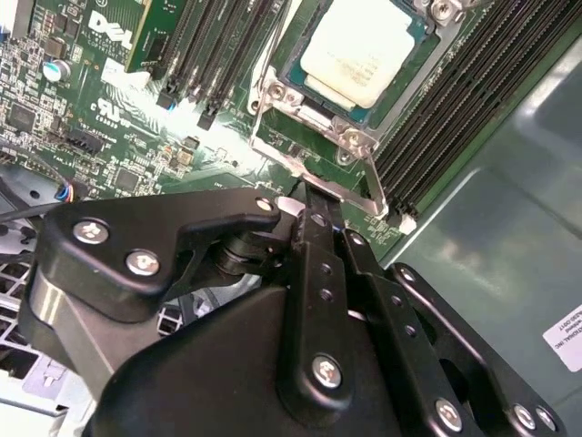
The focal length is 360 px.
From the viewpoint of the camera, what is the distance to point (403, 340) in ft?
0.261

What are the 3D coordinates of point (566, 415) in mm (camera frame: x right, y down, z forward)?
(89, 63, 114)

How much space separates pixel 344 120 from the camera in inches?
7.38

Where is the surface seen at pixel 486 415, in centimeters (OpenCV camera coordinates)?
(4.6, 4.6, 8.3)

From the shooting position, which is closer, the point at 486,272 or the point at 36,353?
the point at 486,272

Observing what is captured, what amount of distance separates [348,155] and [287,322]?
0.469ft

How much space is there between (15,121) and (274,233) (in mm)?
164

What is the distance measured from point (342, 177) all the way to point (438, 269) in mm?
73

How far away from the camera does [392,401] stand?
2.82 inches

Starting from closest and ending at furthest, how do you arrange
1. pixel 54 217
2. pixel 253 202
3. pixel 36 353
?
1. pixel 54 217
2. pixel 253 202
3. pixel 36 353

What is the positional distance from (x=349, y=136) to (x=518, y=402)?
13.9 cm

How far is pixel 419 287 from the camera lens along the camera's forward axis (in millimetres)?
116

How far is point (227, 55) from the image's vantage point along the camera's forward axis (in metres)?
0.172

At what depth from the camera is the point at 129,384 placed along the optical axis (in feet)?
0.171

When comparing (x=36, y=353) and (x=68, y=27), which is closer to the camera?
(x=68, y=27)

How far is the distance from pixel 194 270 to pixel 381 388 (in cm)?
5.6

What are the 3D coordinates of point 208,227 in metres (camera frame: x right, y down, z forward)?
(-0.021, 0.003, 0.092)

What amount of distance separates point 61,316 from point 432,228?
0.194 m

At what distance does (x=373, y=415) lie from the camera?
67 millimetres

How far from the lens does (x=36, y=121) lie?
0.612 ft

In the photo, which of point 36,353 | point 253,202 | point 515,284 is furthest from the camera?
point 36,353

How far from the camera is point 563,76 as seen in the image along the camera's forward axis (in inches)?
7.00

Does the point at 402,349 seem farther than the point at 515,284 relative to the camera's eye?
No
